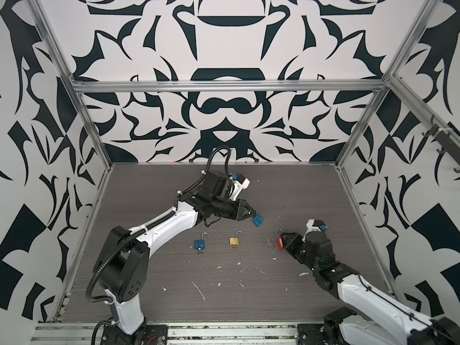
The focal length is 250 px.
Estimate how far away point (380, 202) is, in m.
1.000
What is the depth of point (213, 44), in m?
0.853
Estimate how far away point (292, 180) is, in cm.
121.8
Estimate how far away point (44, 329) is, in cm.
78.5
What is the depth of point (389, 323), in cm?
48.9
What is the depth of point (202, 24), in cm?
80.0
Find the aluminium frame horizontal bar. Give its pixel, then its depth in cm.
(370, 85), 96.5 cm
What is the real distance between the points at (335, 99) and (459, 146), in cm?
48.0
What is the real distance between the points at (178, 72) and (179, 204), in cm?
57.1
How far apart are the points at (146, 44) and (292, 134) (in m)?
0.727
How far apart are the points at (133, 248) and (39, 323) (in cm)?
60.6
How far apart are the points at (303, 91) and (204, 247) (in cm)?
73.7
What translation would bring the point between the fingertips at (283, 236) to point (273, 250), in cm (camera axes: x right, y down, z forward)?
-1.9, 6.8, 6.3
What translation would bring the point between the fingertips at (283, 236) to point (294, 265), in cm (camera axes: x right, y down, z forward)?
5.2, 11.3, 3.0
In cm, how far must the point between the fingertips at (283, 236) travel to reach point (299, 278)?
16.3
